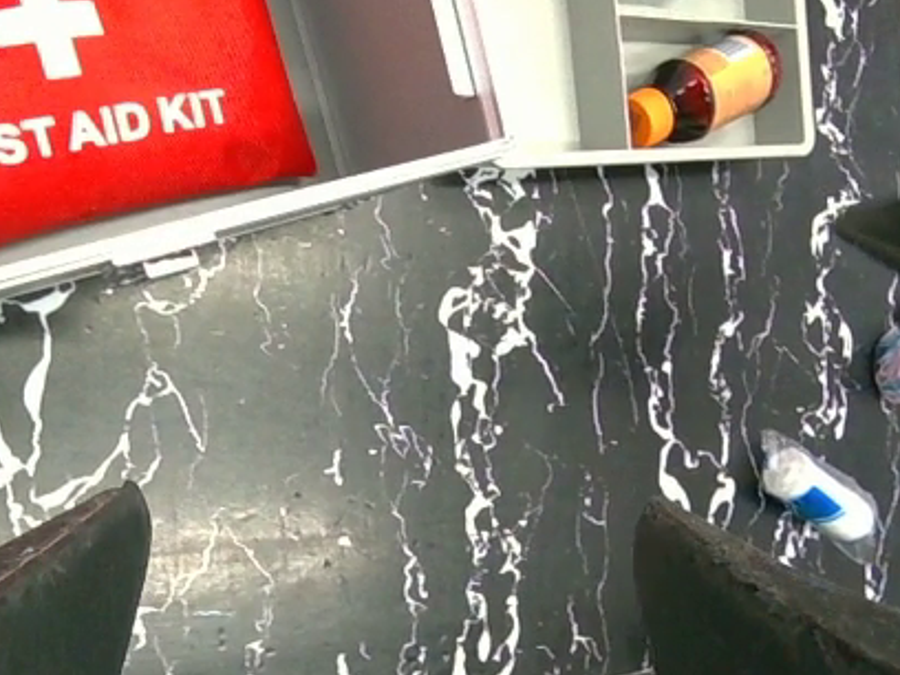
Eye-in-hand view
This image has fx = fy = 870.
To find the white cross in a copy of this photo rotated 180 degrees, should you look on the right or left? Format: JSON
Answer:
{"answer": "right"}
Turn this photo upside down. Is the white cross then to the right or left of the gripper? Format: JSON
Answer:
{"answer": "right"}
